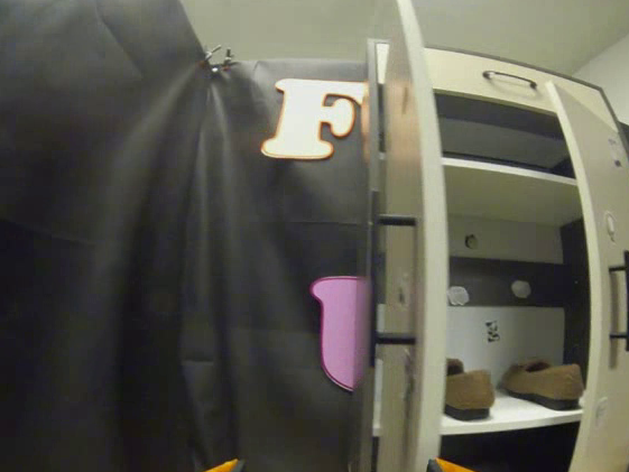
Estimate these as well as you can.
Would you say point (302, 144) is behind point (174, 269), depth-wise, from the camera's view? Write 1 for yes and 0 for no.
1
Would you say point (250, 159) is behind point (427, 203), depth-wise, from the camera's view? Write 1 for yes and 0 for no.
1
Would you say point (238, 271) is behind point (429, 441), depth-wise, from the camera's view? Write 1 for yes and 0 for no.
1
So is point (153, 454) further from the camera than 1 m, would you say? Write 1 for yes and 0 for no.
0
